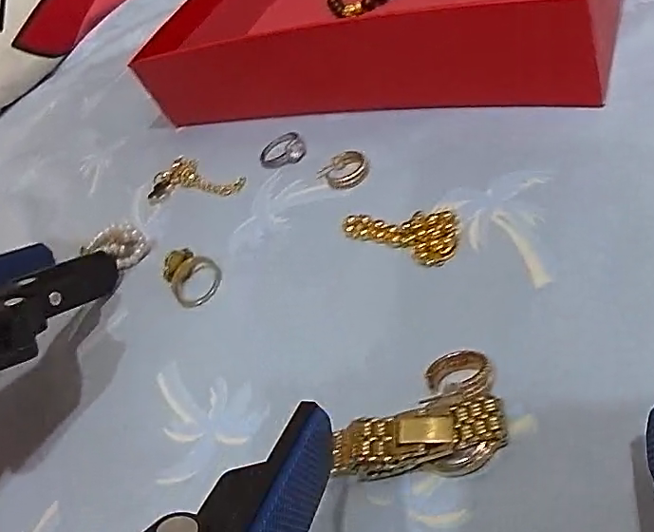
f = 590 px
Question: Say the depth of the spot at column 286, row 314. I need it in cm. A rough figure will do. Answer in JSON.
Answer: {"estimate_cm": 19}

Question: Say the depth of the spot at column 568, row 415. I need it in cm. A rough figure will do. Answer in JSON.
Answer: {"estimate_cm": 13}

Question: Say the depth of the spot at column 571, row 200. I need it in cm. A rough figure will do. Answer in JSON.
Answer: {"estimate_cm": 17}

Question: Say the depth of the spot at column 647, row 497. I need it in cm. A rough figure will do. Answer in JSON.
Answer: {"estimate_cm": 11}

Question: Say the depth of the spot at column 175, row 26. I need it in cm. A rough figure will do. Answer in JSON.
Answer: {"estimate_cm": 32}

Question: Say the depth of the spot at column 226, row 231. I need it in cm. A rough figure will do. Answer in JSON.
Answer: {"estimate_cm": 24}

